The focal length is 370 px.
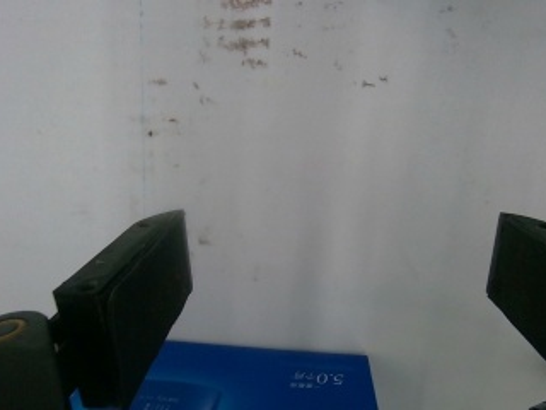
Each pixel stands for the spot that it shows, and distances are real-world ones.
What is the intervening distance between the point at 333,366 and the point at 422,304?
0.238 feet

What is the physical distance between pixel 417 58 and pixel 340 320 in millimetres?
175

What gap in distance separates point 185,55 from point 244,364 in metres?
0.199

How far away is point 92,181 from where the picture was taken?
0.251 m

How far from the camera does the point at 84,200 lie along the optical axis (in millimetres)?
255

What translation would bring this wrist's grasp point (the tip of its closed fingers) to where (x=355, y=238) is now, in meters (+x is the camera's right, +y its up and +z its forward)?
(0.036, -0.014, 0.127)

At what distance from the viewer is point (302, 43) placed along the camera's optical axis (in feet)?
0.714

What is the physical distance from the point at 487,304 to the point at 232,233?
178mm

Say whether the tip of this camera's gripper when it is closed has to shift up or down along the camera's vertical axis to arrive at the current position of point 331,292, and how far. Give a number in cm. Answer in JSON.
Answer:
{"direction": "down", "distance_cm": 5.2}

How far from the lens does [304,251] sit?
0.245 m

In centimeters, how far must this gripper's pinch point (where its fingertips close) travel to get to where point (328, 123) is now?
12.8

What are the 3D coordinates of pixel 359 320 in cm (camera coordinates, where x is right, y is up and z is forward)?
(6.0, -7.9, 25.1)

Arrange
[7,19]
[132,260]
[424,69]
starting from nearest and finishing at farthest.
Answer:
[132,260] → [424,69] → [7,19]

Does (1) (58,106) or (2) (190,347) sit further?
(2) (190,347)

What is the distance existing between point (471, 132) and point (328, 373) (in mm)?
176

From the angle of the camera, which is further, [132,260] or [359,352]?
[359,352]

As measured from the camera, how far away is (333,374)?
235mm

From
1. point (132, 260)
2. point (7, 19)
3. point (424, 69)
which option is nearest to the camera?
point (132, 260)

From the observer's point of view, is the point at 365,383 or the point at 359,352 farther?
the point at 359,352

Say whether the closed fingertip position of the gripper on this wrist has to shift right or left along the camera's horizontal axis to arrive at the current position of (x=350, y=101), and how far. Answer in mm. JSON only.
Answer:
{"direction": "right", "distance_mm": 28}

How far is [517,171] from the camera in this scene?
0.219 meters

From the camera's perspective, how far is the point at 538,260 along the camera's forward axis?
72 mm

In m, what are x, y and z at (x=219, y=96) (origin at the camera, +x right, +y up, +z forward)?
(-0.032, 0.066, 0.230)

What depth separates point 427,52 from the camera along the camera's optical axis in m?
0.210

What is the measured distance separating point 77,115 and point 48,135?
2.4cm

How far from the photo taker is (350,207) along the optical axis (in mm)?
235

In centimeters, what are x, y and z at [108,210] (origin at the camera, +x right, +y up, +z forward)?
(-10.8, -0.4, 25.4)
